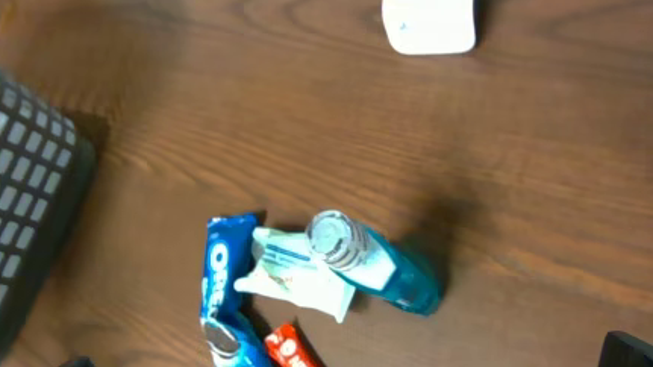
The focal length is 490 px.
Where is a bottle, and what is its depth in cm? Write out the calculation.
Position in the image: (379, 269)
Opposite edges: (358, 289), (387, 241)
Span in the image = sqrt((387 - 358)^2 + (289 - 241)^2) = 56 px
Actual span: about 3.7 cm
Distance = focal length * actual span / span in the image = 490 * 3.7 / 56 = 32.4 cm
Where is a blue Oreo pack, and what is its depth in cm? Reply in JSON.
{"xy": [241, 361], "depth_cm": 45.0}
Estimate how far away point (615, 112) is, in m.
0.425
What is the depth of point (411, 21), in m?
0.471
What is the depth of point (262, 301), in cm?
49.1
